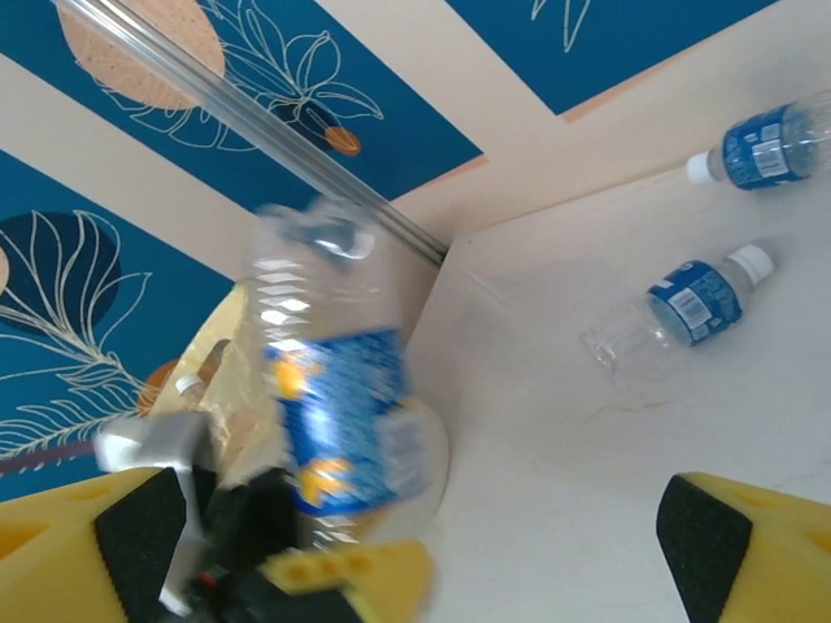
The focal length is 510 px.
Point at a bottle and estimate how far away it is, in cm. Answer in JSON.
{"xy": [777, 148], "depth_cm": 41.2}
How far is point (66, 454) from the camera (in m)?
0.631
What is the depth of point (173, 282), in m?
0.719
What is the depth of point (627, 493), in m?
0.420
